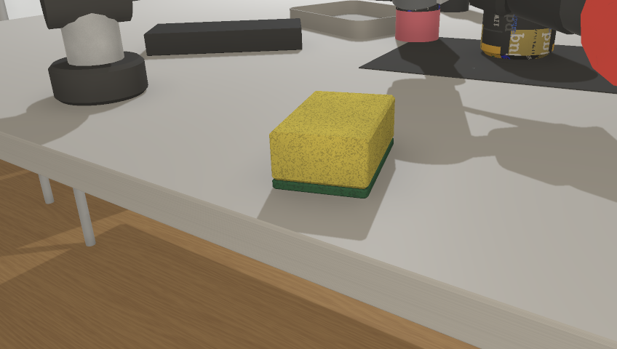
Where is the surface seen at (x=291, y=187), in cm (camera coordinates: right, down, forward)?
(-1.1, 0.8, 34.3)

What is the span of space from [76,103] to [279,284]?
3.208 ft

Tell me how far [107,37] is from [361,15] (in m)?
0.546

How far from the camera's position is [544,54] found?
2.083 feet

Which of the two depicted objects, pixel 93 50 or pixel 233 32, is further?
pixel 233 32

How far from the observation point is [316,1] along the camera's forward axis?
47.20 inches

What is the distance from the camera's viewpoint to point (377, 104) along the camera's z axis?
0.376 meters

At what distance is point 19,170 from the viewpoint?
2178 millimetres

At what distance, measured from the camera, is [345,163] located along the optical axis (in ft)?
1.067

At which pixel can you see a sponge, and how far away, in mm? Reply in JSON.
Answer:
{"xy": [333, 144], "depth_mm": 322}

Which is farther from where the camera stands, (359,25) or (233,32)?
(359,25)

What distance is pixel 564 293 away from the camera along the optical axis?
24.2 centimetres

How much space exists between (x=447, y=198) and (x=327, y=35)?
54.6 centimetres

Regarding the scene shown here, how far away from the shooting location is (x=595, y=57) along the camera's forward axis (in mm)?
375

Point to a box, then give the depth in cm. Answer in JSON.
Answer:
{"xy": [224, 37], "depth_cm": 72.4}

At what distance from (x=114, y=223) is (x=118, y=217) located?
0.142ft

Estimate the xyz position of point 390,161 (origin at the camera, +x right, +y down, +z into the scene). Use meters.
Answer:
(0.057, -0.009, 0.383)

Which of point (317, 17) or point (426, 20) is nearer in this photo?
point (426, 20)

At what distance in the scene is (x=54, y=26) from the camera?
51.3 centimetres
